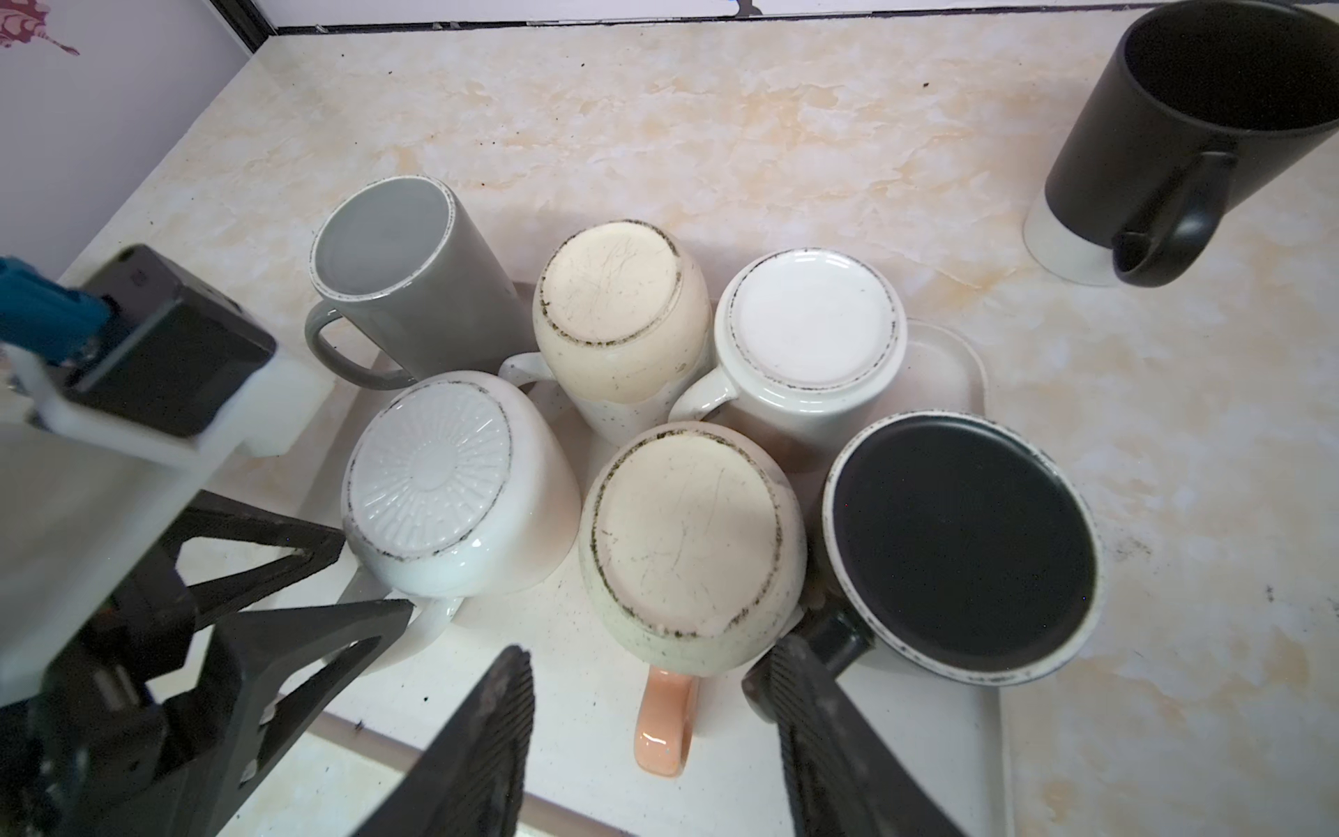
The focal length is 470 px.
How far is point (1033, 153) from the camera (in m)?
0.324
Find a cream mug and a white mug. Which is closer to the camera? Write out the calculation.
Cream mug: at (690, 515), depth ≈ 16.9 cm
White mug: at (621, 315), depth ≈ 20.8 cm
Comparison: 16.9 < 20.8
Closer: cream mug
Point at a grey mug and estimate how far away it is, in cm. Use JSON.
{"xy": [406, 271], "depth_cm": 21.3}
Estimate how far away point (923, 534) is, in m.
0.149
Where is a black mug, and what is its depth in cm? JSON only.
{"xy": [1183, 85], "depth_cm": 24.2}
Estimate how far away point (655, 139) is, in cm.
39.3
